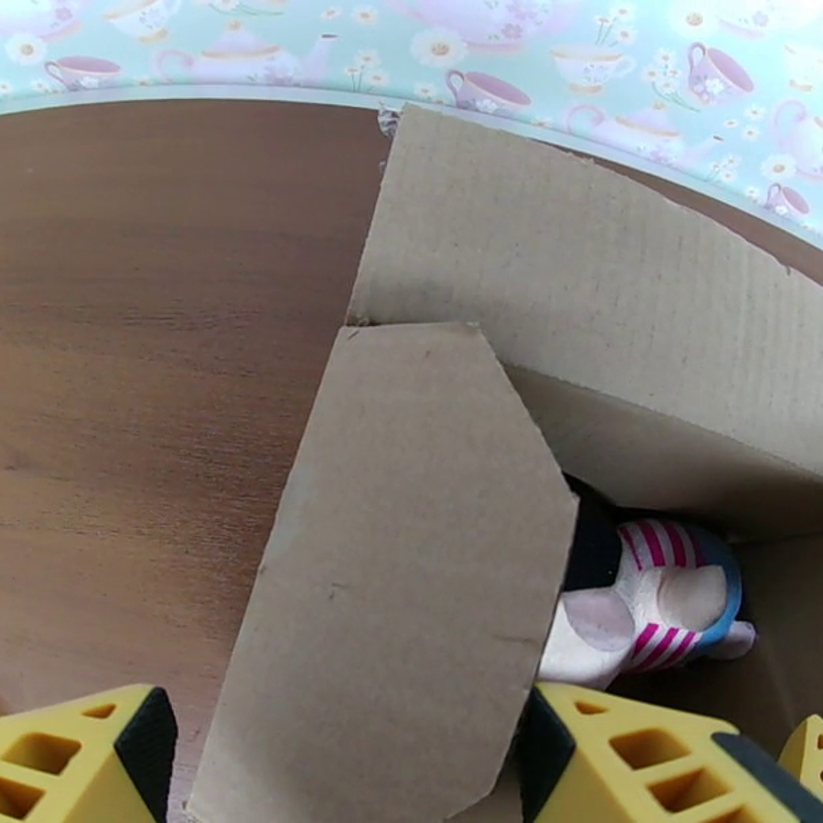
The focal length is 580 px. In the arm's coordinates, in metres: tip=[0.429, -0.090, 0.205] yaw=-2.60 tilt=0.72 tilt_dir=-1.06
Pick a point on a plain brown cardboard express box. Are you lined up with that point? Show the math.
Plain brown cardboard express box: pixel (688, 375)
Spot straight below the gripper: (363, 706)
Error right in the image ≈ 0.097 m
Error up in the image ≈ 0.074 m
Image right, in the arm's axes = (cos(yaw), sin(yaw)) = (cos(-2.60), sin(-2.60)) = (-0.857, -0.516)
Image up, in the arm's axes = (-sin(yaw), cos(yaw)) = (0.516, -0.857)
Move = error right × image right + error up × image up = 0.097 × (-0.857, -0.516) + 0.074 × (0.516, -0.857) = (-0.045, -0.113) m
New position = tip + move = (0.429, -0.090) + (-0.045, -0.113) = (0.384, -0.203) m
Distance to move = √((-0.045)² + (-0.113)²) = 0.122 m
Lined up (within 0.02 m)? 0.122 ≥ 0.02, so no
